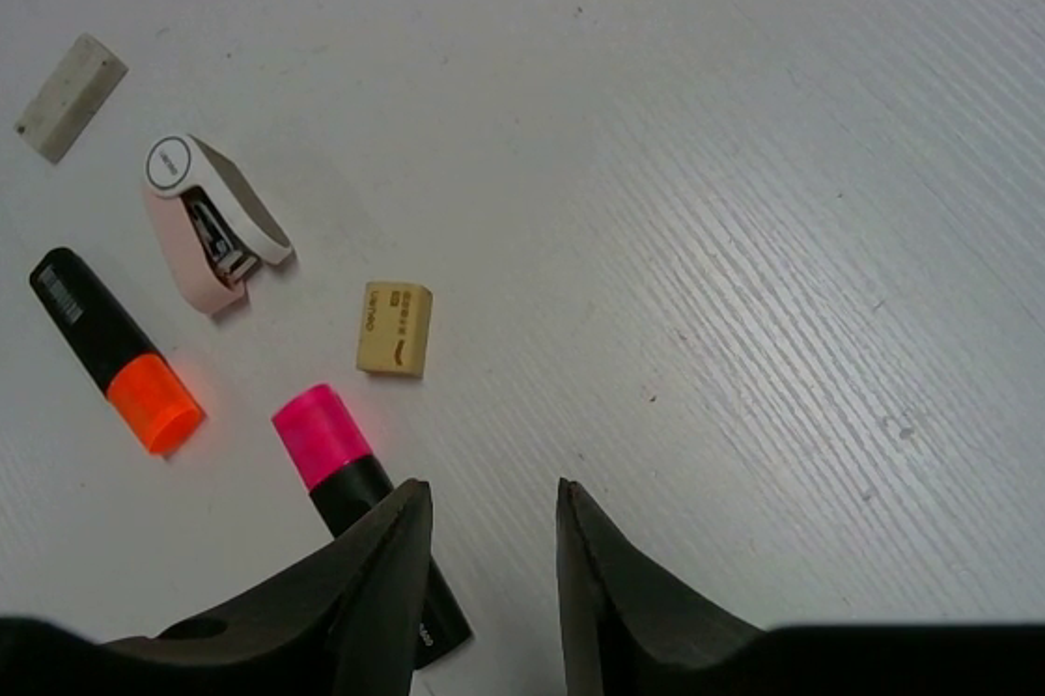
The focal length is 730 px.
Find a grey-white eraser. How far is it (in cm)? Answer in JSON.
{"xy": [88, 71], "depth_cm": 31.6}
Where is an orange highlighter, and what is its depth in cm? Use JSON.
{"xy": [135, 377], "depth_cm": 28.4}
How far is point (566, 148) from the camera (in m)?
0.26
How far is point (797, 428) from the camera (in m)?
0.23
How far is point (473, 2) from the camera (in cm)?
28.1
